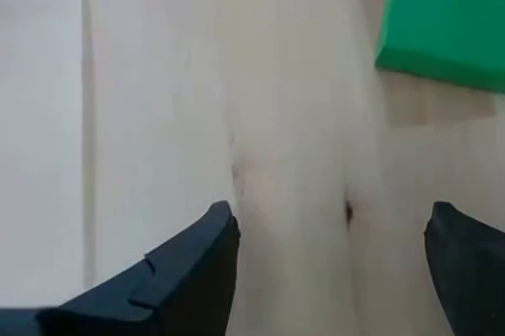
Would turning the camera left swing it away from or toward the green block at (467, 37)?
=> Away from.
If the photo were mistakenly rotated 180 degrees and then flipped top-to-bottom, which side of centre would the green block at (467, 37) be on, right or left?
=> Left.
